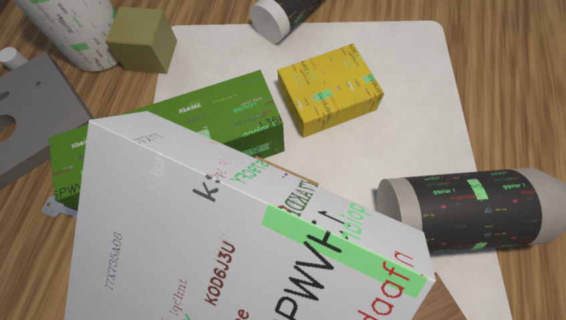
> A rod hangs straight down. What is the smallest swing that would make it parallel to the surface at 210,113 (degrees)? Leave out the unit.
90
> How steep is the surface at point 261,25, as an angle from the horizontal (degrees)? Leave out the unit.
90
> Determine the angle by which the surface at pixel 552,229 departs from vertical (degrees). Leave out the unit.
42
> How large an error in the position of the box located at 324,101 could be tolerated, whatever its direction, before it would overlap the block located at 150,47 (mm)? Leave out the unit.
130
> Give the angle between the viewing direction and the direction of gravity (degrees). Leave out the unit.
22
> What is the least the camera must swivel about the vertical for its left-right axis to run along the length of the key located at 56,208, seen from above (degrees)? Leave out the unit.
20
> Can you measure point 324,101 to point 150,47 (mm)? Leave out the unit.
187
